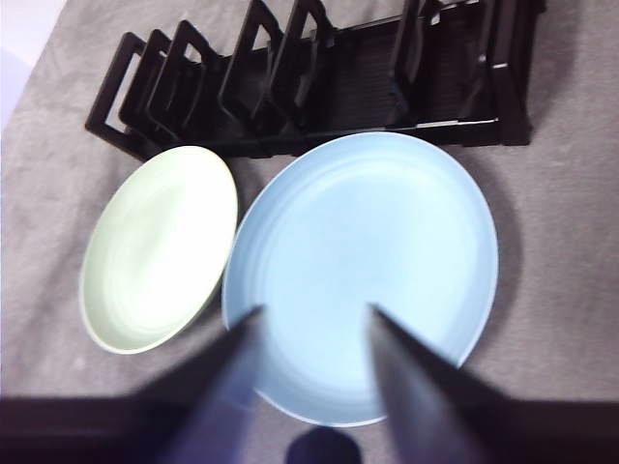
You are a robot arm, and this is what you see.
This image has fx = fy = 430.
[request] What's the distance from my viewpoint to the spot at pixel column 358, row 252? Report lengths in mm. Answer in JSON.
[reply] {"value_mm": 320}
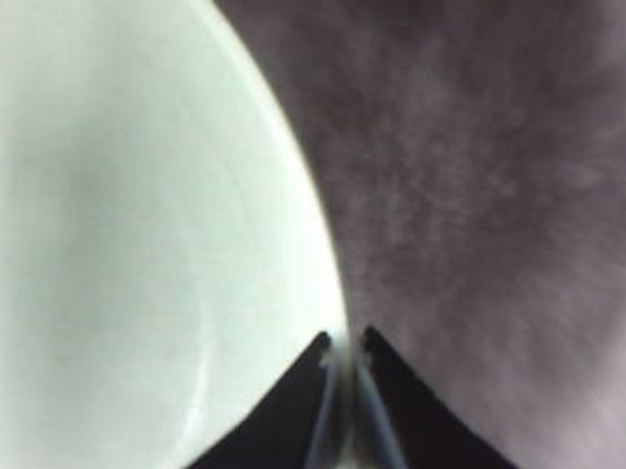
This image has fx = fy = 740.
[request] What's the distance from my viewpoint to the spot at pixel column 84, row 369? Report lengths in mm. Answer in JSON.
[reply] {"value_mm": 189}
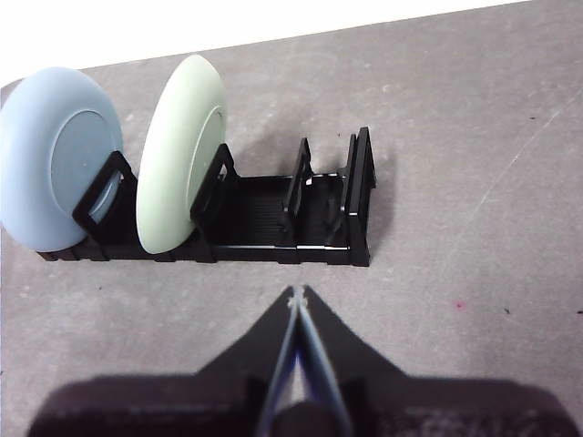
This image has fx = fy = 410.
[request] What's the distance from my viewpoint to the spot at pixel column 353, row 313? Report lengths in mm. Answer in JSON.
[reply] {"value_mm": 371}
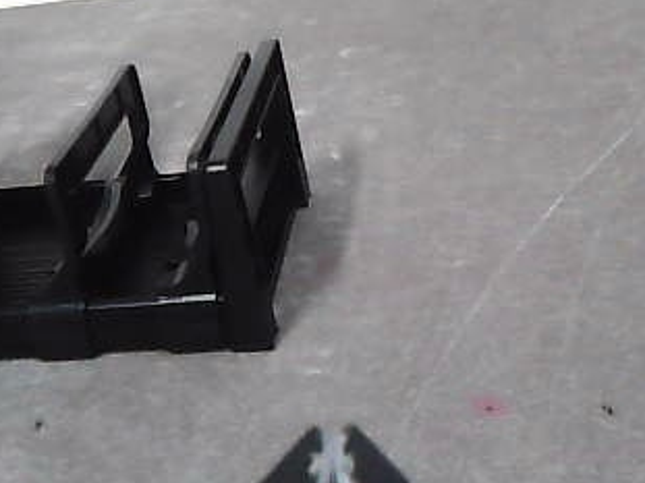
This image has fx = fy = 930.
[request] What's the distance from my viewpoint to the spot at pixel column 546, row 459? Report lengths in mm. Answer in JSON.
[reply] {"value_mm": 281}
